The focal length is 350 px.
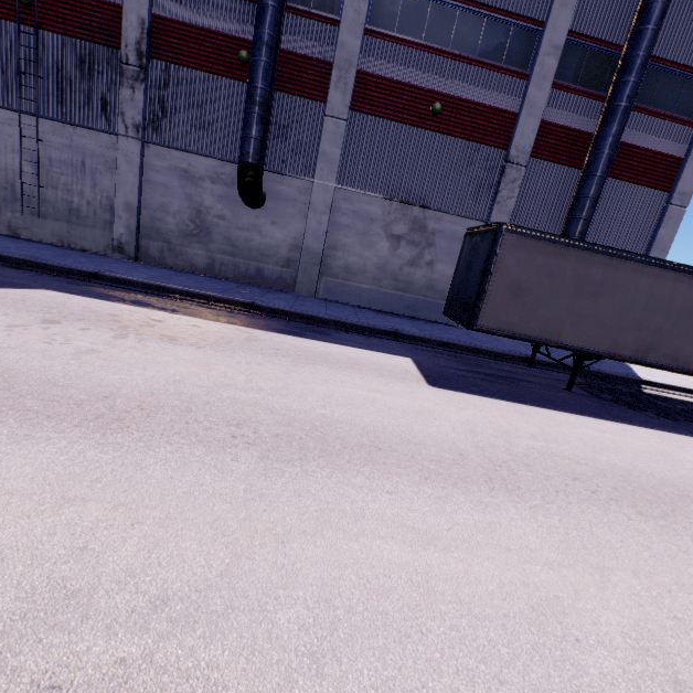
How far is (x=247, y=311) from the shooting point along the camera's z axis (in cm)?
1155

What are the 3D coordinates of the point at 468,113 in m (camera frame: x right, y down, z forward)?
(5.16, -9.86, 14.90)

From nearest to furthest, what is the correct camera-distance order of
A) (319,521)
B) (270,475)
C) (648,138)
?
(319,521), (270,475), (648,138)

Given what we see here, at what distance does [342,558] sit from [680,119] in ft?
73.7

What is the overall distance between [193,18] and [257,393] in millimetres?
16077

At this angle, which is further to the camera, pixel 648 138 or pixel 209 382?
pixel 648 138

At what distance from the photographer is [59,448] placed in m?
3.60

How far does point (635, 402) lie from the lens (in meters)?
10.7

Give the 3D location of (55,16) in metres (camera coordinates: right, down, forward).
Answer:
(-10.95, -12.46, 13.35)

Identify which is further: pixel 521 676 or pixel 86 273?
pixel 86 273

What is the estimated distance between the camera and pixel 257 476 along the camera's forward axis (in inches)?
150

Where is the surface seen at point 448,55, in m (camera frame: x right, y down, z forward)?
(4.15, -11.80, 14.32)

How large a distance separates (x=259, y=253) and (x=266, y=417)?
40.6 ft

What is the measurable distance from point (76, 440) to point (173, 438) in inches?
36.6

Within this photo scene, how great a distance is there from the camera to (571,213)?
14693 millimetres

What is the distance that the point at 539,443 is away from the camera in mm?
6237

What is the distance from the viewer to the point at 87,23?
13.5 m

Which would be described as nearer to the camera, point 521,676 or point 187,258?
point 521,676

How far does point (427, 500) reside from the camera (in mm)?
4016

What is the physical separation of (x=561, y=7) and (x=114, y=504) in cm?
2110

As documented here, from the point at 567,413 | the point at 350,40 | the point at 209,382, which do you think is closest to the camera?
the point at 209,382

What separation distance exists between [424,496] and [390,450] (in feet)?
3.03

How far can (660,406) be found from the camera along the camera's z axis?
1086 cm
